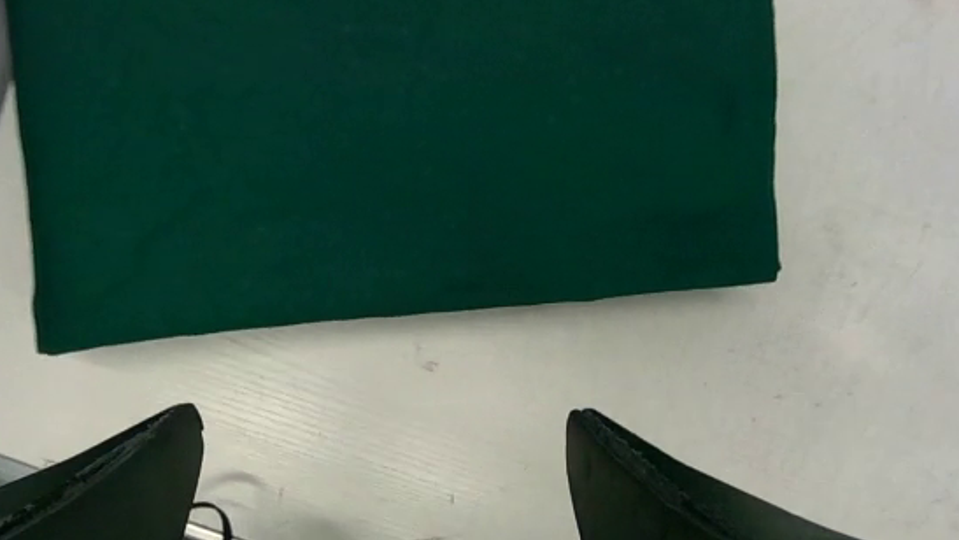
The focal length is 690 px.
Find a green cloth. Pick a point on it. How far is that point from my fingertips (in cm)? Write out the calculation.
Where the fingertips would meet: at (385, 420), depth ≈ 14.9 cm
Green cloth: at (293, 118), depth ≈ 32.8 cm
Ahead = object depth − fingertip depth = 32.8 − 14.9 = 17.9 cm
Right of the fingertips ≈ -5.0 cm
Down from the fingertips ≈ -12.3 cm
Distance = √(ahead² + right² + down²) = √(17.9² + (-5.0)² + (-12.3)²) = 22.3 cm
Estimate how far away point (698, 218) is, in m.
0.337
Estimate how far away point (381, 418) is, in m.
0.406
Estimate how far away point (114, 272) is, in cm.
32.2
